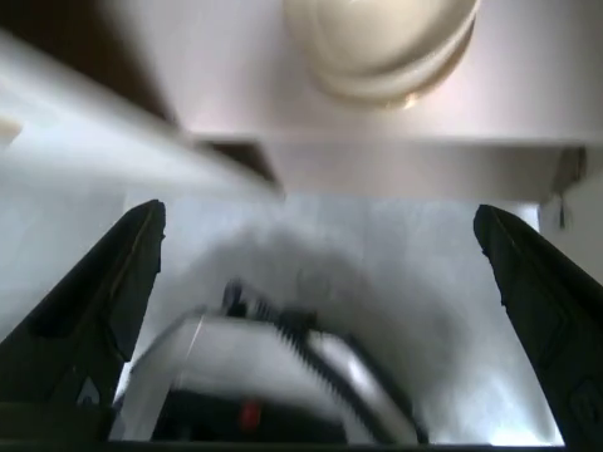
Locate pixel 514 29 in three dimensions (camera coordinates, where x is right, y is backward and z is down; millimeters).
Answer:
(167, -325, -155)

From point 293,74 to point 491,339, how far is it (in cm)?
54.5

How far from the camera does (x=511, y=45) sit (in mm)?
326

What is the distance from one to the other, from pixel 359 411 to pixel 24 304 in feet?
2.075

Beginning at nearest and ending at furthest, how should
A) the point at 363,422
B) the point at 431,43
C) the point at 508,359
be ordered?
the point at 431,43, the point at 363,422, the point at 508,359

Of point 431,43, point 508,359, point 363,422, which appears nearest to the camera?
point 431,43

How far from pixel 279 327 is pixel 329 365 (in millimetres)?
82

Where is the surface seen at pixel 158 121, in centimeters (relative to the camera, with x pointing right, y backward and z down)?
(-14.5, -41.6, -10.7)

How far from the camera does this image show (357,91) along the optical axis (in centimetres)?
32.9

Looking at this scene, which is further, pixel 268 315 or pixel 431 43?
pixel 268 315

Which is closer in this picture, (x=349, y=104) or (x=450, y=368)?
(x=349, y=104)

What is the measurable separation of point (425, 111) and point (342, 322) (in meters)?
0.504

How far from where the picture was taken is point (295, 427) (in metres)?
0.533

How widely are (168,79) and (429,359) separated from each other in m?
0.594

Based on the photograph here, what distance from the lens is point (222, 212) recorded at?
2.800ft

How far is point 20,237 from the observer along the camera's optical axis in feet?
2.368

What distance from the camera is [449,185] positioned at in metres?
0.605

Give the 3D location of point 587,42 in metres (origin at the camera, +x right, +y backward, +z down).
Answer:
(0.215, -0.313, -0.139)

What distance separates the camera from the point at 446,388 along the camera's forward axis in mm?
696

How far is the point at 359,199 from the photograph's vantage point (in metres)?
0.766

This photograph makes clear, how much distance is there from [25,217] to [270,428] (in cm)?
56.4

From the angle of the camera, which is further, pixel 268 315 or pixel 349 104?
pixel 268 315

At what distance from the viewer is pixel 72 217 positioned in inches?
32.38
